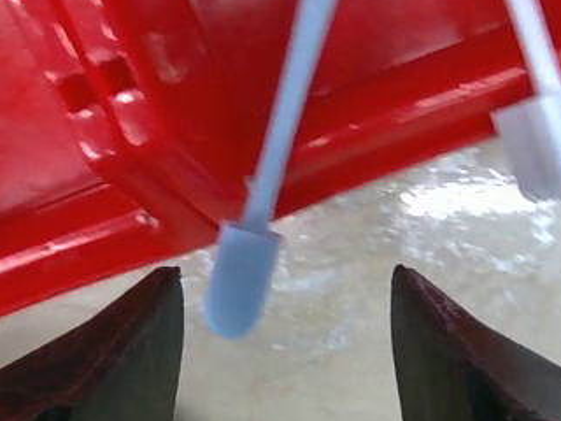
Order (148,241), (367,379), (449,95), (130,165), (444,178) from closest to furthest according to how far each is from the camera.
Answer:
(130,165) → (449,95) → (148,241) → (444,178) → (367,379)

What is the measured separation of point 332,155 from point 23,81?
0.109 m

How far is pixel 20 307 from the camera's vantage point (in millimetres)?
214

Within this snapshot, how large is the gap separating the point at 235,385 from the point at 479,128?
132mm

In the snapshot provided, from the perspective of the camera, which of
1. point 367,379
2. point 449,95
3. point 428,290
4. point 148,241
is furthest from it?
point 367,379

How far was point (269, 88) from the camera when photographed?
219mm

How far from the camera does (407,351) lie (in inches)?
4.89

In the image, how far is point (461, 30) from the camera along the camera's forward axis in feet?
0.685

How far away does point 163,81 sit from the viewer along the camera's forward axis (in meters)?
0.152

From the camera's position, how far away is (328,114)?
0.193m

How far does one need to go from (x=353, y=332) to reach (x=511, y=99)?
10.6 centimetres

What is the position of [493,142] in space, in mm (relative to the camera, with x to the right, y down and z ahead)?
(69, -22, 222)

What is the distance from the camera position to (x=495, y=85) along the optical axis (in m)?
0.174

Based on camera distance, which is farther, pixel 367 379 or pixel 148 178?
pixel 367 379

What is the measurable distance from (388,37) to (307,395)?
0.132 meters

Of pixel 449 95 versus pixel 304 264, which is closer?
pixel 449 95

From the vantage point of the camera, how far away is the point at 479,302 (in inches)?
9.47

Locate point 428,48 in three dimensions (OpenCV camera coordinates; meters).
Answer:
(0.046, -0.050, 0.211)

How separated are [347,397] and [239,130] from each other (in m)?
0.110

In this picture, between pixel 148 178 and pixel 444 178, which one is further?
pixel 444 178

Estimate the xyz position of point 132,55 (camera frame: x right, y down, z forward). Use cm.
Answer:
(-3.1, -3.2, 14.3)

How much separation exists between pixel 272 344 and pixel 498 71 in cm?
12.8

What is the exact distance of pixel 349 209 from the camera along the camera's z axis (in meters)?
0.233
